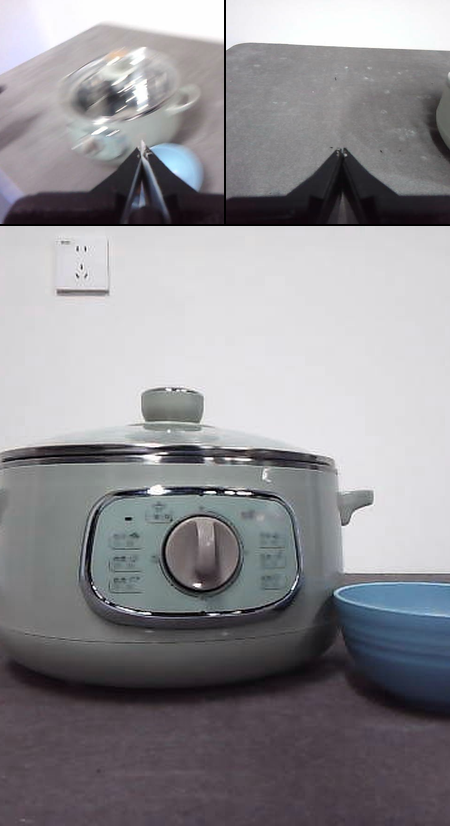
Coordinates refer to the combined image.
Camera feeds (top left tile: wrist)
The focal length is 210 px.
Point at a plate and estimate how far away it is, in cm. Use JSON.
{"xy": [178, 165], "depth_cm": 39.8}
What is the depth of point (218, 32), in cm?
77.4
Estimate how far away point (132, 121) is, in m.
0.35
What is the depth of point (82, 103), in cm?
46.8
